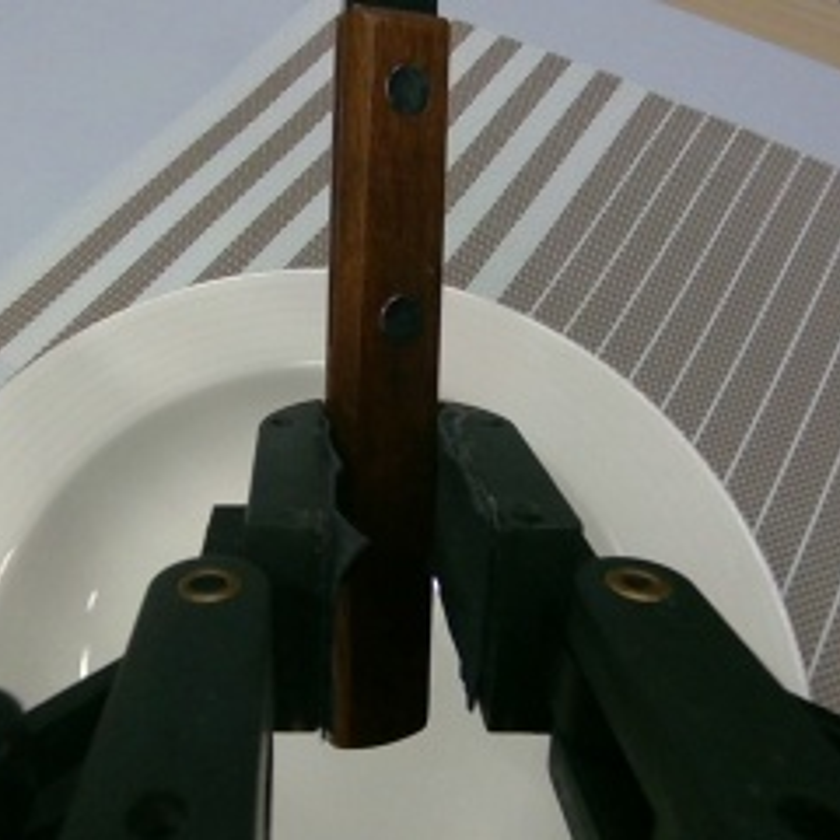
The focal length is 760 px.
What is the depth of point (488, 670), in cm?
7.7
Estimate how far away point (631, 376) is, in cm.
24.3
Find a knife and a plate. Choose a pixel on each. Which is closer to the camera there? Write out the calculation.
Knife: pixel (383, 229), depth ~ 8.6 cm
Plate: pixel (103, 456), depth ~ 20.0 cm
Compare the depths: 8.6 < 20.0
Closer: knife
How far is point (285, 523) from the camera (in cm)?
7.2
